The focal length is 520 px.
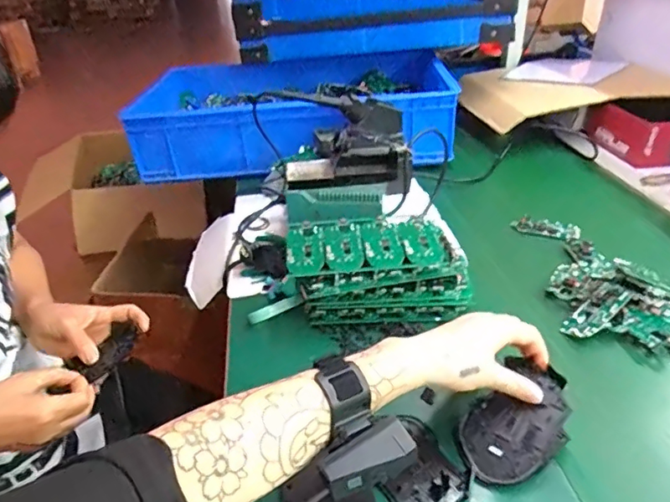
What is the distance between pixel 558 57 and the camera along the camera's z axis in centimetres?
150.5

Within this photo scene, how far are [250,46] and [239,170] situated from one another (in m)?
0.325

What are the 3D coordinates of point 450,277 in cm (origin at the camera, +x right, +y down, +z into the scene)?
(13.9, 3.2, 62.4)

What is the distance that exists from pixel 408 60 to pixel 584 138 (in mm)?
413

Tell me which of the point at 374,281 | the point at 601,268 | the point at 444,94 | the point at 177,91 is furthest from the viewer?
the point at 177,91

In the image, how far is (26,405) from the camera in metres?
0.509

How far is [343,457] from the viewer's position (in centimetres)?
37.0

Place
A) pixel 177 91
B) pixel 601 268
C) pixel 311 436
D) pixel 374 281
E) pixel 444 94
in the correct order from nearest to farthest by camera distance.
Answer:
pixel 311 436 < pixel 374 281 < pixel 601 268 < pixel 444 94 < pixel 177 91

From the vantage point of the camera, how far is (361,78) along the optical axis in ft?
4.018

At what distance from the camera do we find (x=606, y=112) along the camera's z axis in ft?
3.527

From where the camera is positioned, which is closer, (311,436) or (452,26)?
(311,436)

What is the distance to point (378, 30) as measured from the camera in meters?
1.147

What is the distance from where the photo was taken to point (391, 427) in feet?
1.252

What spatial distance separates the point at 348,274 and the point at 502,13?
0.785 meters

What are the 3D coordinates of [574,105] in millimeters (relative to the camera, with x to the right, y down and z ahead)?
(504, -308, 1092)

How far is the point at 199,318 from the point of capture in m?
1.098

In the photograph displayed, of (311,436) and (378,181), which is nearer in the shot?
(311,436)

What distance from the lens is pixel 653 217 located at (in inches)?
35.97

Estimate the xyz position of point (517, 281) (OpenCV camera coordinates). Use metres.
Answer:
(0.247, 0.042, 0.704)

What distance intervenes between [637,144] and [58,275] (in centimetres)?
153.8

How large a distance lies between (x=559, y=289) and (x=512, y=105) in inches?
23.04

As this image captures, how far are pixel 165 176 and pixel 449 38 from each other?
66.3cm

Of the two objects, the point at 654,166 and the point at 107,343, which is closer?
the point at 107,343
